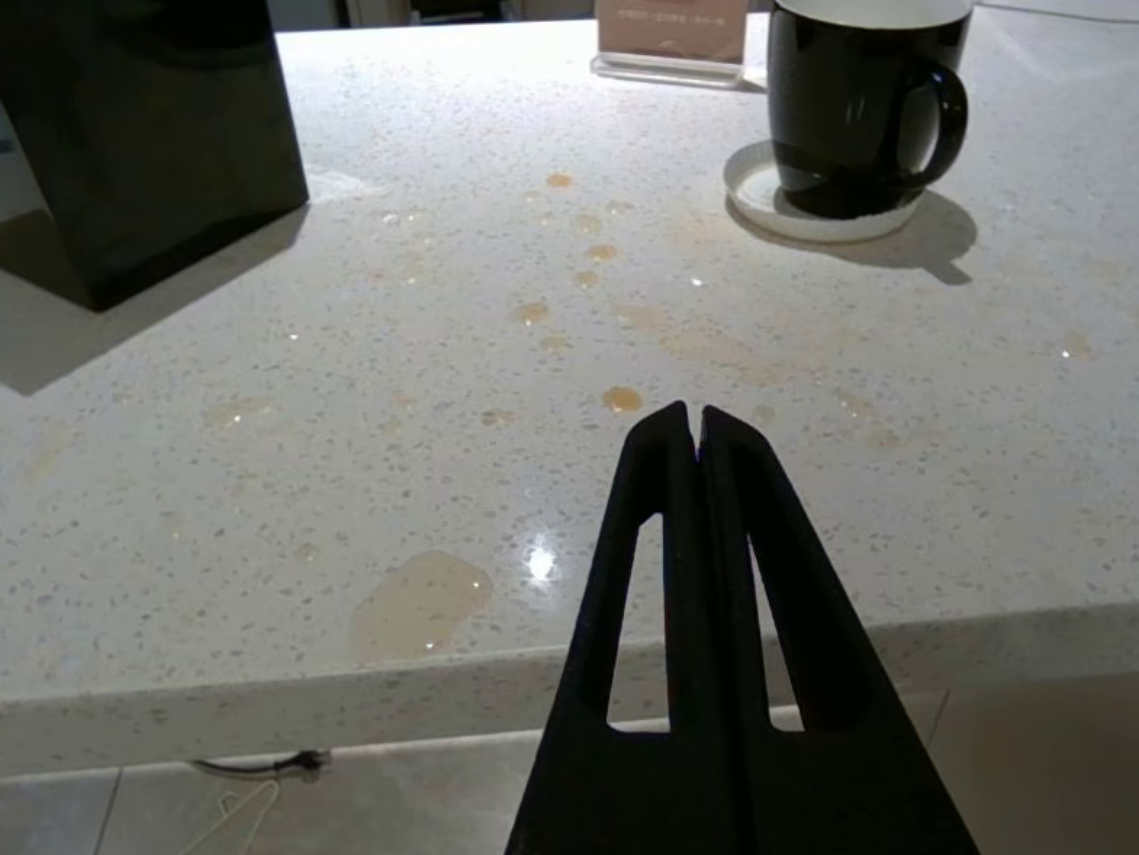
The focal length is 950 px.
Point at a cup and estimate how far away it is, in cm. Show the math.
Pixel: (861, 92)
Edges: (768, 90), (966, 100)
Apparent size = sqrt((966 - 768)^2 + (100 - 90)^2) = 198 px
Real size: about 9.5 cm
Distance = focal length * real size / apparent size = 950 * 9.5 / 198 = 45.6 cm
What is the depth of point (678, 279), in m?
0.44
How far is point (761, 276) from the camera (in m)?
0.44
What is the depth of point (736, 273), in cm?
44.5
